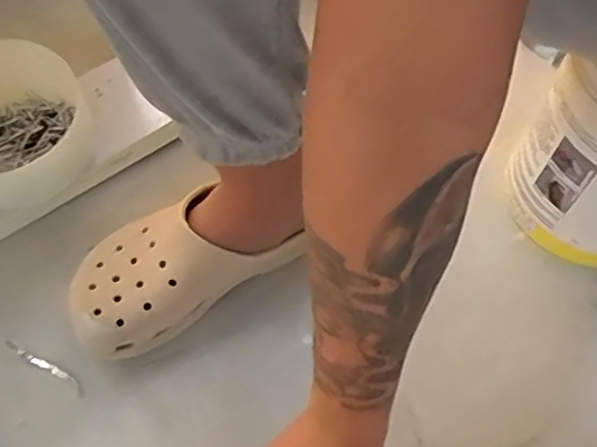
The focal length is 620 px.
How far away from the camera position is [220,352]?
1.829 ft

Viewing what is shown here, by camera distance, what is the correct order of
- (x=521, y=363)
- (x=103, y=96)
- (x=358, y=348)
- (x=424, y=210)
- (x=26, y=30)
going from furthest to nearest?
(x=26, y=30) > (x=103, y=96) > (x=521, y=363) > (x=358, y=348) > (x=424, y=210)

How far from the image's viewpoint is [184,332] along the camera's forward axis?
1.837ft

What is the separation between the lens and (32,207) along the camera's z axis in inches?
23.66

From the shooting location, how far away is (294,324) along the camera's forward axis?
0.565 m

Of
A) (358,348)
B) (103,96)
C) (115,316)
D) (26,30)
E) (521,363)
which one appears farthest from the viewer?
(26,30)

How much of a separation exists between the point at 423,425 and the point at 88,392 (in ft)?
0.949

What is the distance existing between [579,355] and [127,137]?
1.586 feet

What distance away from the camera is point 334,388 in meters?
0.385

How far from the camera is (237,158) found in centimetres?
44.2

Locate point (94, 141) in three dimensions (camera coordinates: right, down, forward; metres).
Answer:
(-0.199, -0.081, 0.604)

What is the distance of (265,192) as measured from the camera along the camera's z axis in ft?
1.856

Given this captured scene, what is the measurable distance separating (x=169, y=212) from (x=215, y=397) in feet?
0.566

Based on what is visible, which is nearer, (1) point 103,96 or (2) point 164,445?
(2) point 164,445

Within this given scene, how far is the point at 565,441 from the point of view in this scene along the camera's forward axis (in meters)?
0.530

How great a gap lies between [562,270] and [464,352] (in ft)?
0.446

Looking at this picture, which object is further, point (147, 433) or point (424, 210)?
point (147, 433)

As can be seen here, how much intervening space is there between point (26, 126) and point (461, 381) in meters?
0.495

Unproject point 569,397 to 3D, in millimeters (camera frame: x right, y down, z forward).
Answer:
(238, 153, 553)

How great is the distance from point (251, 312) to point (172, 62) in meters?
0.290

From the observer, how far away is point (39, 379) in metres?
0.537

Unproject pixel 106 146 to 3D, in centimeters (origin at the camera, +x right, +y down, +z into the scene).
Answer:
(-19.3, -7.7, 62.1)
